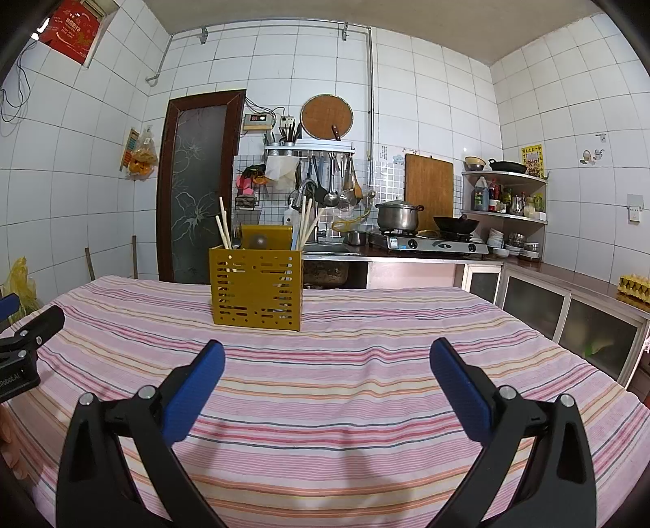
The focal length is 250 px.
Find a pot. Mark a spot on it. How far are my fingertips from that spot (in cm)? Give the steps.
Where the fingertips would meet: pixel (328, 335), depth ≈ 12.9 cm
Pot: pixel (396, 215), depth ≈ 132.8 cm
Ahead = object depth - fingertip depth = 132.8 - 12.9 = 119.9 cm
Right of the fingertips ≈ 38.6 cm
Down from the fingertips ≈ -31.9 cm
Straight-line distance = √(ahead² + right² + down²) = √(119.9² + 38.6² + (-31.9)²) = 129.9 cm
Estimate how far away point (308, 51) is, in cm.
139.9
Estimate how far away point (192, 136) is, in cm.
146.8
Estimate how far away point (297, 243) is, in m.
0.438
